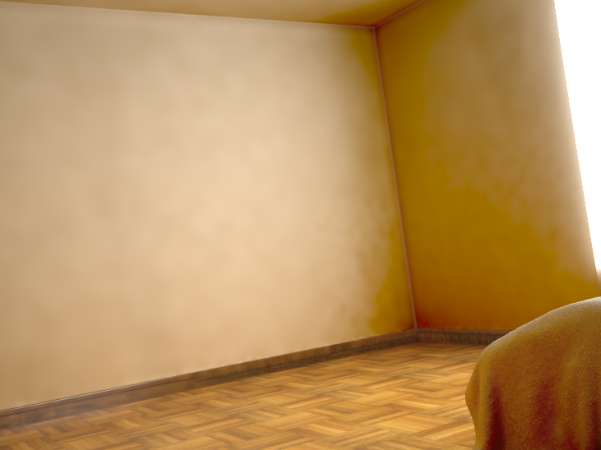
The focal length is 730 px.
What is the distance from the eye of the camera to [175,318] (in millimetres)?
4598

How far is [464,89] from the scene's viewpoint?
16.4ft

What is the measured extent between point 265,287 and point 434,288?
4.25 feet

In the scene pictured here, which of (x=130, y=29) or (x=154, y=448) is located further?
(x=130, y=29)

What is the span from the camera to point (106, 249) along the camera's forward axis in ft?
14.4

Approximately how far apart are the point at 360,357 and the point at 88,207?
6.95ft

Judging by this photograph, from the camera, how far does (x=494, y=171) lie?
4.83m

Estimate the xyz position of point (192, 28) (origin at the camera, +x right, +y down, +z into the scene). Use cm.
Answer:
(-74, -135, 488)

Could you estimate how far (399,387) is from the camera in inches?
152

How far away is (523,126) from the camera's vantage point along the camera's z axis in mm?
4602

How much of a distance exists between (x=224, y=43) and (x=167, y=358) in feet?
7.13

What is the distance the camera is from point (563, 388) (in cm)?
215

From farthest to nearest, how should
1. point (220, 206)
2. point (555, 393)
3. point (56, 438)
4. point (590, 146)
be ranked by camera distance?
1. point (220, 206)
2. point (590, 146)
3. point (56, 438)
4. point (555, 393)

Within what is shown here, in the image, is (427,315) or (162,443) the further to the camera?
(427,315)

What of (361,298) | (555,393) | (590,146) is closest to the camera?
(555,393)

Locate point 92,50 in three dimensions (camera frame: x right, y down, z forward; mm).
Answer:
(-1314, -1103, 4484)

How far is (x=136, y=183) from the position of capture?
179 inches

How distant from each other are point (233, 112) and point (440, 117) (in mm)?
1472

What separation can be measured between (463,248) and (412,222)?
0.54 m

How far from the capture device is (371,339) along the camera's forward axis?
17.7ft

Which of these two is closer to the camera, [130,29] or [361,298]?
[130,29]

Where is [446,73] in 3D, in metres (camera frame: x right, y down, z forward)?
(1.02, -1.07, 5.12)

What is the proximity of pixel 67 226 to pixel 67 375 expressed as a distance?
875mm
